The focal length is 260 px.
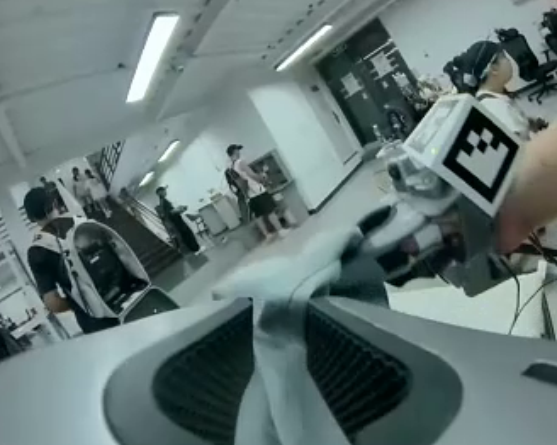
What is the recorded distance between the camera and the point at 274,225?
4358 millimetres

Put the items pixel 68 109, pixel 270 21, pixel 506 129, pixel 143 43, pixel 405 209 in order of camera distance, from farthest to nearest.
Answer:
pixel 270 21, pixel 68 109, pixel 143 43, pixel 405 209, pixel 506 129

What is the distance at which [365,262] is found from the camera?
206 mm

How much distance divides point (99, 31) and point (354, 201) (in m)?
3.750

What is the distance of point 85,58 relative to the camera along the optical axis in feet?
5.700

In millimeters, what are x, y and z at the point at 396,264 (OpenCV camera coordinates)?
(98, 37, 206)

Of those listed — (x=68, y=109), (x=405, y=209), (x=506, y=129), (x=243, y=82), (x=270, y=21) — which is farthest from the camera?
(x=243, y=82)

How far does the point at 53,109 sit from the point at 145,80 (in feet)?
4.064

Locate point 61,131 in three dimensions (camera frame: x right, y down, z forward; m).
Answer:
(-2.862, -1.063, 2.629)

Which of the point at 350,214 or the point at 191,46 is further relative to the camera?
the point at 350,214

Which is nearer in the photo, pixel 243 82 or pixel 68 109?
pixel 68 109

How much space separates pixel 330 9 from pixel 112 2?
3.044 m

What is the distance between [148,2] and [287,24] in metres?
2.421

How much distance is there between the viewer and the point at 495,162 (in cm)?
14.7

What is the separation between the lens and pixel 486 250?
0.591 ft

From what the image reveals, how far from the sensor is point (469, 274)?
0.195 meters

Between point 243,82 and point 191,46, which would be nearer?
point 191,46

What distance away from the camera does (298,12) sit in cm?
294.0

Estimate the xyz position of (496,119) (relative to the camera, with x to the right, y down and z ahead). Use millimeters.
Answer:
(160, -68, 142)

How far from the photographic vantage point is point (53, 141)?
2702 millimetres

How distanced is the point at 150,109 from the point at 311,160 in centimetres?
290.1

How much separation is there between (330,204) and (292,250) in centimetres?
128.3

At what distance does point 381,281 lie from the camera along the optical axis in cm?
21.1
